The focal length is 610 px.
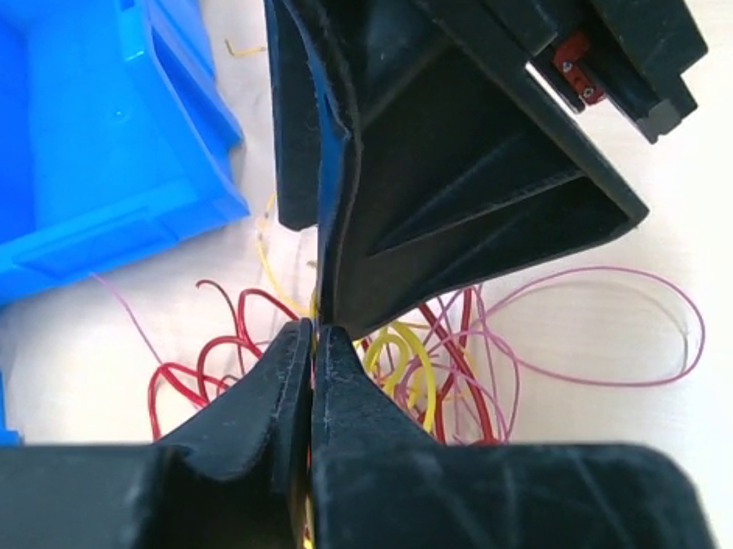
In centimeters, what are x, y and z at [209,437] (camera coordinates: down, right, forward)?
(2.1, -2.1, 7.9)

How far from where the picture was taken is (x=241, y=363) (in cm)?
30.4

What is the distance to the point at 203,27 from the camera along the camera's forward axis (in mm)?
374

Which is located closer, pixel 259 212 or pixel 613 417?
pixel 613 417

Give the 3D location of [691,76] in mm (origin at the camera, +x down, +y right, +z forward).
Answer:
(-97, 160, 303)

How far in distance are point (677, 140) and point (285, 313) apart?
208mm

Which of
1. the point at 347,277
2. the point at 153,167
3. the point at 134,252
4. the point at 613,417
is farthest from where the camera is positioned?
the point at 153,167

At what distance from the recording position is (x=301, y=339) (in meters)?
0.13

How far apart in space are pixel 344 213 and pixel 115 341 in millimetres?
253

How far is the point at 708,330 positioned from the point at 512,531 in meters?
0.27

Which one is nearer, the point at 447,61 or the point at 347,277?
the point at 447,61

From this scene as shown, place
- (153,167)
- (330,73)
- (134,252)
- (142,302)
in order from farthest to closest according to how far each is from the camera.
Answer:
(153,167)
(142,302)
(134,252)
(330,73)

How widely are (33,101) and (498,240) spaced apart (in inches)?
14.56

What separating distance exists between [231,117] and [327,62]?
0.878 ft

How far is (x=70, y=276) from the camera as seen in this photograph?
0.31m

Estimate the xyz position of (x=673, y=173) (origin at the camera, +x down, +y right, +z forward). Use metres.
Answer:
(-0.048, 0.144, 0.290)

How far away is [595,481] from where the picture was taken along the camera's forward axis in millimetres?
33

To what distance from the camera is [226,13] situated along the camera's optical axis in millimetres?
381

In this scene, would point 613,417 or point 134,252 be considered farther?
point 134,252

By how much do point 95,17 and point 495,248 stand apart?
378mm

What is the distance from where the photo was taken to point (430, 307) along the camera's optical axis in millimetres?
291

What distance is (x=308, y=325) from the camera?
5.59 inches

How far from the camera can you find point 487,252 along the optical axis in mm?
136
